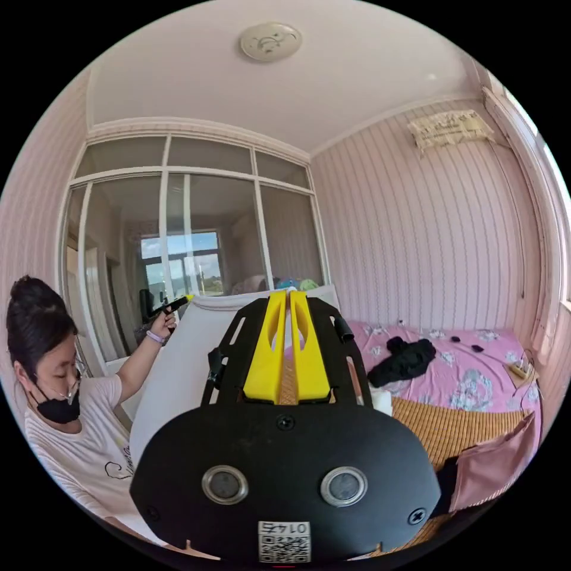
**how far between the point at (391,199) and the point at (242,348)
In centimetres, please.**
198.3 cm

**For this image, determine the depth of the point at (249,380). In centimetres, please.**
6.2 cm

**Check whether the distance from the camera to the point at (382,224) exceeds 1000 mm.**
yes

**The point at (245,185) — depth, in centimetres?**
145.1 cm

